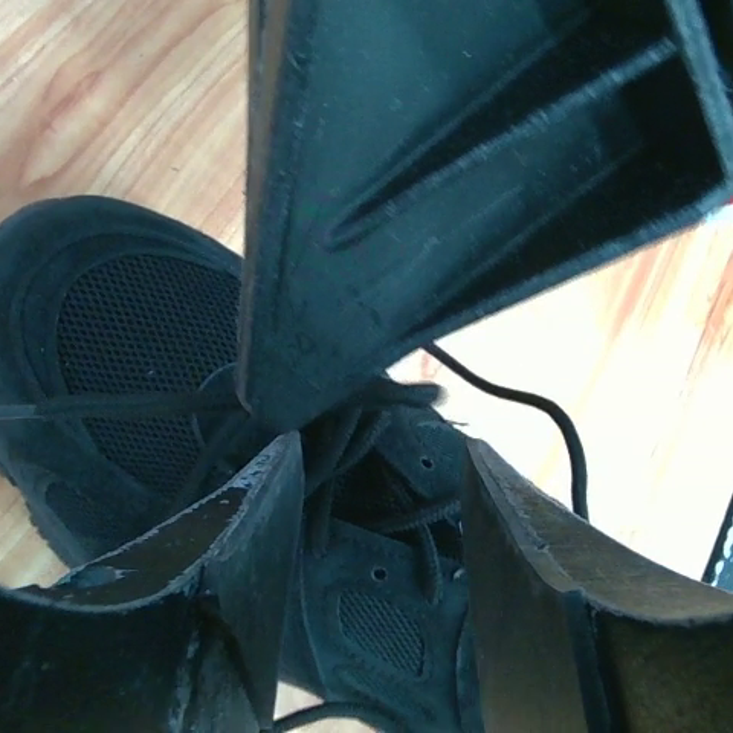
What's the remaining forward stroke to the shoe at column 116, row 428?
approx. 1.0 centimetres

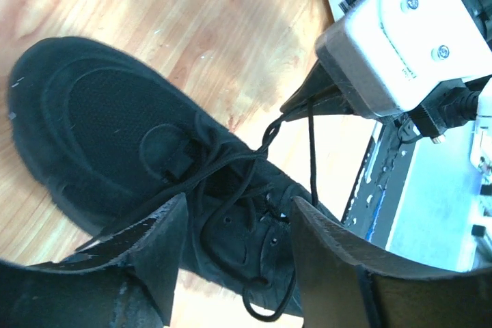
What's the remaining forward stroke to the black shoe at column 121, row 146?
approx. 1.8 centimetres

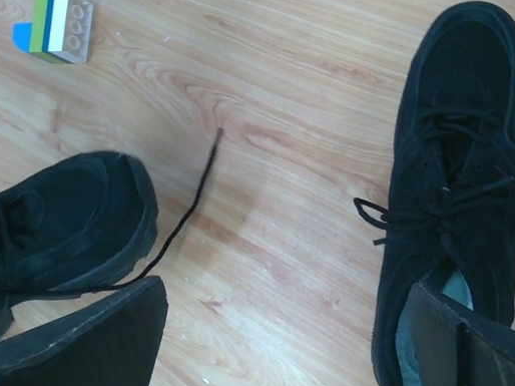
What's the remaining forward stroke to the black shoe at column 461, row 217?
approx. 7.4 centimetres

